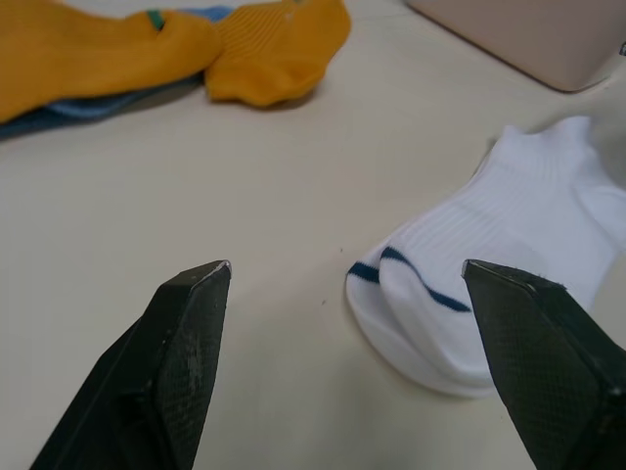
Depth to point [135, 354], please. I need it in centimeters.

6.1 centimeters

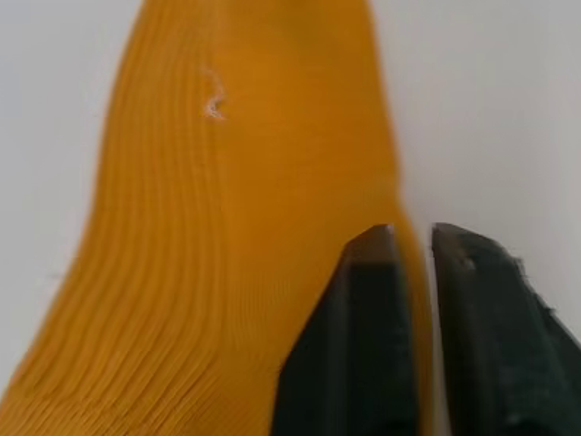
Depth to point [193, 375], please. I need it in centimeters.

11.1 centimeters

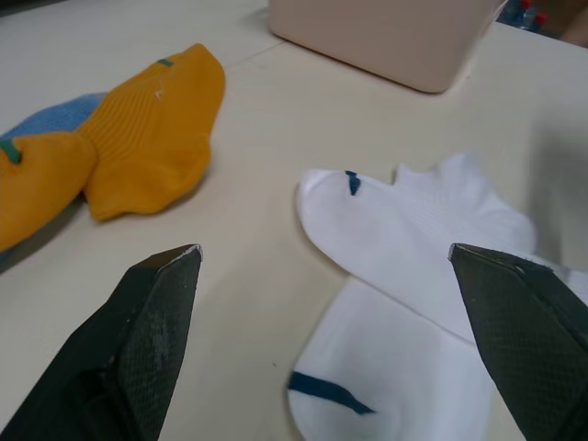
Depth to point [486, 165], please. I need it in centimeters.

27.7 centimeters

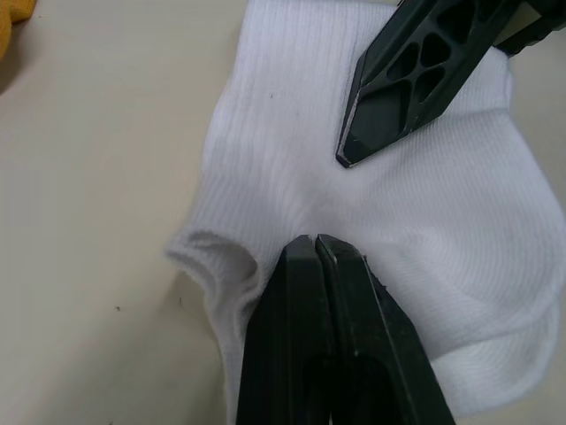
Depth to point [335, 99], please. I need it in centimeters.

10.8 centimeters

